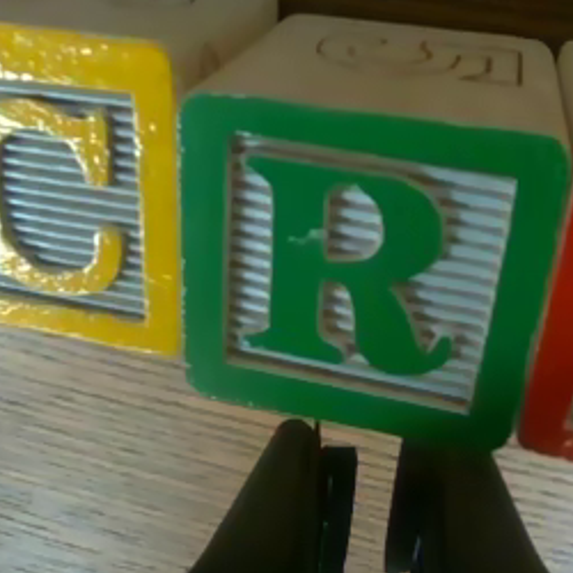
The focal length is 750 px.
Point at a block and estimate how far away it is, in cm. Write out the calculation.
Pixel: (374, 168)
Opposite edges: (184, 204), (553, 250)
Size in the image = √((553 - 184)² + (250 - 204)²) = 372 px
Real size ≈ 3.0 cm
Depth = focal length · real size / size in the image = 750 · 3.0 / 372 = 6.0 cm
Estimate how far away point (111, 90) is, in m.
0.061
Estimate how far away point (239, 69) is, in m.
0.063
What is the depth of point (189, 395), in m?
0.111
